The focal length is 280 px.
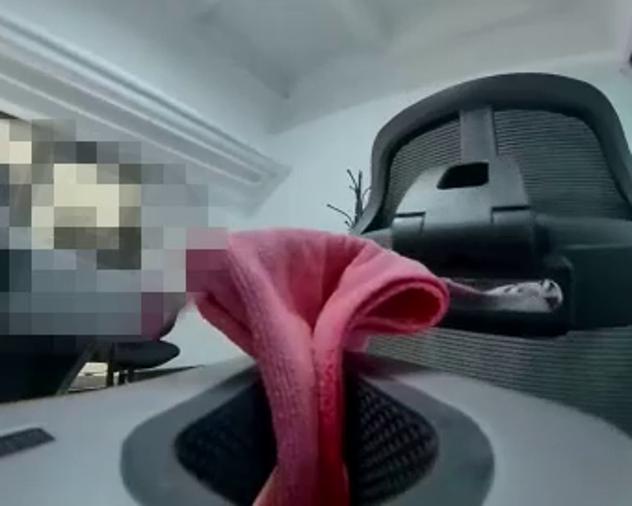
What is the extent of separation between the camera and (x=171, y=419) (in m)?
0.063

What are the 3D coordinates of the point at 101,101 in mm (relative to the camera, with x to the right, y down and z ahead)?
(-1601, -1070, 1569)

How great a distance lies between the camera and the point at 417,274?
0.341 ft

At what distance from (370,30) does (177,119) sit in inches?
73.20

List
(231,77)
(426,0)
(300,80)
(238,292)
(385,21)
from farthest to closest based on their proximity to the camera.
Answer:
(300,80), (231,77), (385,21), (426,0), (238,292)

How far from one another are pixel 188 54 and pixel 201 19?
471 mm

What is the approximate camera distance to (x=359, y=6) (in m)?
1.835

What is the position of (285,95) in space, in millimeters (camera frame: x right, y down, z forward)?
(-369, -1844, 2954)

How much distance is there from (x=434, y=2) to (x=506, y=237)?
2972mm

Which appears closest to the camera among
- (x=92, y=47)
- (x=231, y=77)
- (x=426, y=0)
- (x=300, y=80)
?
(x=92, y=47)

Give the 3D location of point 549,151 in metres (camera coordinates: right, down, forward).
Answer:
(0.214, -0.087, 0.199)

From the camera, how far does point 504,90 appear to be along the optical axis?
0.697ft

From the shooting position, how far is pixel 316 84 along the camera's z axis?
2.656 metres

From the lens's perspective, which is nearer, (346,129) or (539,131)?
(539,131)

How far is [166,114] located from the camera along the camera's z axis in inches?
66.58

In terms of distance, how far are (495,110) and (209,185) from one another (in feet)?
8.694

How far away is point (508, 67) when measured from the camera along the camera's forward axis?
145.3 centimetres

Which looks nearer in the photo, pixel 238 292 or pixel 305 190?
pixel 238 292

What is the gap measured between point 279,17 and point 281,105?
1.000 meters

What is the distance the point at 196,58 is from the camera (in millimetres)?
2123

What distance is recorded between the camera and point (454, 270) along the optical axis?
13.6 centimetres

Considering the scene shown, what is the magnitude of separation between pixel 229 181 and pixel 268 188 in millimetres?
407

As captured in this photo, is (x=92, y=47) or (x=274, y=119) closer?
(x=92, y=47)
